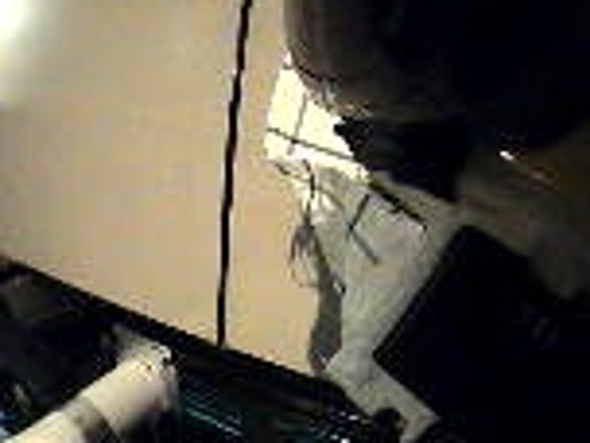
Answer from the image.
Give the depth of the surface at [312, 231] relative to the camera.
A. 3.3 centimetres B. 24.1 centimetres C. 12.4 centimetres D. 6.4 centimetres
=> B.
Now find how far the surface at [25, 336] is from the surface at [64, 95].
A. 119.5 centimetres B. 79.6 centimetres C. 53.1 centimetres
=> C.
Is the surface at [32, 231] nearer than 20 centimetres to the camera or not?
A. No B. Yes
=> A.
